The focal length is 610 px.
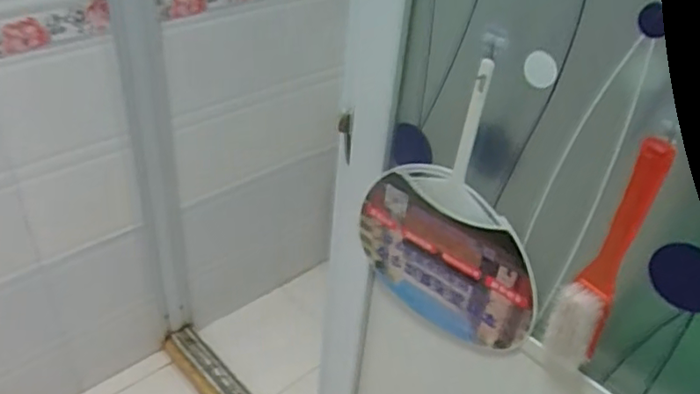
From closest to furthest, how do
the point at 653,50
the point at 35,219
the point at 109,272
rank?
the point at 653,50 → the point at 35,219 → the point at 109,272

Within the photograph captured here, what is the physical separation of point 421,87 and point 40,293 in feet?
3.25

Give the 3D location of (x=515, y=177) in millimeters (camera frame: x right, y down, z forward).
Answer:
(152, -18, 560)

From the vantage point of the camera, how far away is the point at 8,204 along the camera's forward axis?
3.751ft

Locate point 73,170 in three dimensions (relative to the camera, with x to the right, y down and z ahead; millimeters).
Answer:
(-544, -53, 1206)

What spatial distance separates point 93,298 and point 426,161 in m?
1.01

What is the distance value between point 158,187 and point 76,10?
451 millimetres

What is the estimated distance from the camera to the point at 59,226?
124.7 cm

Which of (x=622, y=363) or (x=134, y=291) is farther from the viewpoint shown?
(x=134, y=291)

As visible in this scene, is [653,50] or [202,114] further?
[202,114]

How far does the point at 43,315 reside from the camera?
50.05 inches

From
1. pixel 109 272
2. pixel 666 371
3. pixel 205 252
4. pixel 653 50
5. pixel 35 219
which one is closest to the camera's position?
pixel 653 50

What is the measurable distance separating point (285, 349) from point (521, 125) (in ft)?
4.06

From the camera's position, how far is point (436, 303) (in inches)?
27.59

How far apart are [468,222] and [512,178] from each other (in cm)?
7.2

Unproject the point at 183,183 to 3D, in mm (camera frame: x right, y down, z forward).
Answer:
(-385, -32, 1417)

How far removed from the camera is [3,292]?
1.20m

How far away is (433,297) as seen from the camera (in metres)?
0.69

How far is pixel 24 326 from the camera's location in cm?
125.4

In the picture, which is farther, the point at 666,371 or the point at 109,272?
the point at 109,272

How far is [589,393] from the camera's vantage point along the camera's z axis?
0.57 metres

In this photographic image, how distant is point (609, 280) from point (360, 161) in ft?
2.51

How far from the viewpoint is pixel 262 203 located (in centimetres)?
158.9
